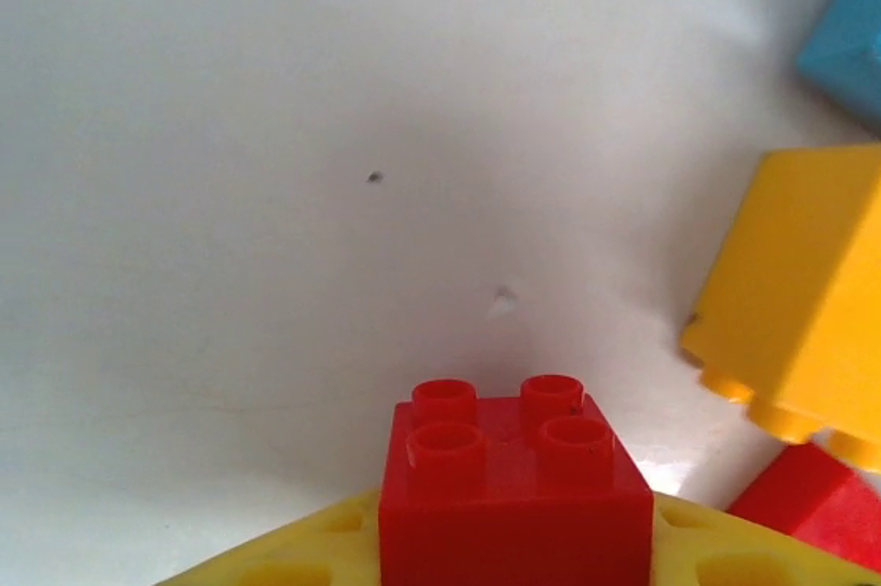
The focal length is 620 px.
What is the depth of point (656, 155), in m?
0.11
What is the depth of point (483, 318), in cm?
10.8
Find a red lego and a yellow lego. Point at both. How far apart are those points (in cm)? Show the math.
Red lego: at (516, 504), depth ~ 6.9 cm
Yellow lego: at (853, 307), depth ~ 8.3 cm
Gap across the image ~ 5.1 cm
Depth gap = 8.3 - 6.9 = 1.4 cm
Straight-line distance = sqrt(gap across the image**2 + depth gap**2) = sqrt(5.1**2 + 1.4**2) = 5.3 cm
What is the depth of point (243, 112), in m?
0.10
